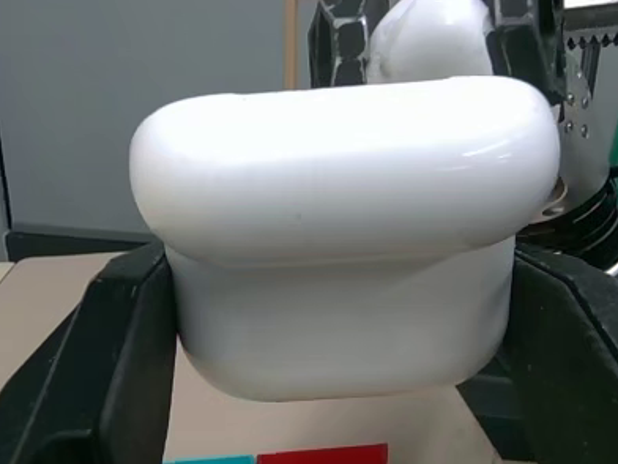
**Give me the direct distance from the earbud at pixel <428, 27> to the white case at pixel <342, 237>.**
5.6 cm

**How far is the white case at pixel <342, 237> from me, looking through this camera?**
7.4 cm

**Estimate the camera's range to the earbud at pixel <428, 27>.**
11.2 cm

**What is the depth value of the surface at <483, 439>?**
38.8 cm

